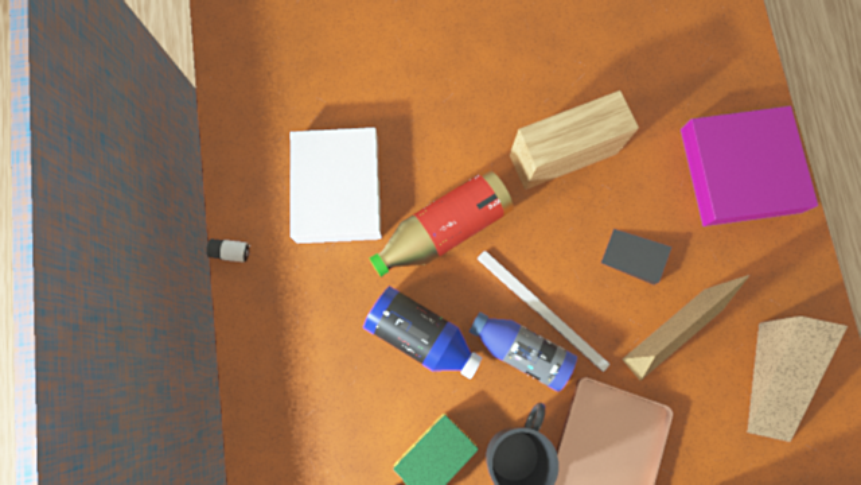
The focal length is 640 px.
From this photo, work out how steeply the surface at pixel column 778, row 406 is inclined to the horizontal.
roughly 34°
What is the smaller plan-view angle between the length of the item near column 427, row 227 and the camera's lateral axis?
roughly 33°
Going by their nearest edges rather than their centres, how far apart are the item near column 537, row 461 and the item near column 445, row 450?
roughly 0.01 m
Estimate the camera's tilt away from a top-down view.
roughly 12°
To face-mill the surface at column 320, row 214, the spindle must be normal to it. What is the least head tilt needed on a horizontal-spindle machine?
roughly 90°
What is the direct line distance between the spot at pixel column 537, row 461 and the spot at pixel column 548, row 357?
roughly 0.14 m
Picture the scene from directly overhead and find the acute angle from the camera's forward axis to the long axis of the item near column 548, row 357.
roughly 61°
